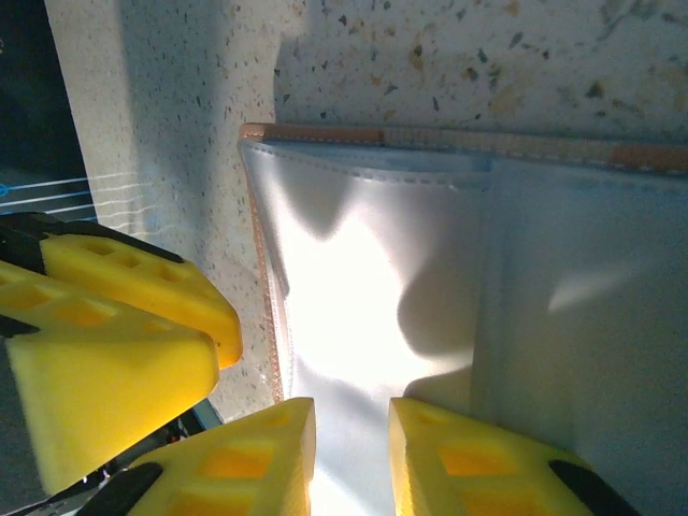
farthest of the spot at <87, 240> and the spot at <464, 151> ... spot at <87, 240>
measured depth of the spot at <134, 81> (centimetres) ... 22.8
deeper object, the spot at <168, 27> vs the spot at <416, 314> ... spot at <168, 27>
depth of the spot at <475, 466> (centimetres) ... 7.1
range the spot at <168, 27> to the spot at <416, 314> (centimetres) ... 16.1
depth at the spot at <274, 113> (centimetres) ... 12.2
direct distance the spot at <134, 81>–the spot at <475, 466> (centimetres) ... 24.8
